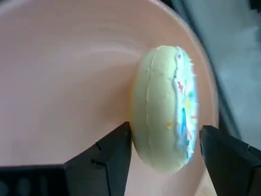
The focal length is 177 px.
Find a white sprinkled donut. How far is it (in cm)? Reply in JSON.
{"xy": [164, 113], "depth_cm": 9.0}
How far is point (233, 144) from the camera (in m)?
0.075
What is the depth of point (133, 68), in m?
0.146
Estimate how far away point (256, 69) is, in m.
2.326
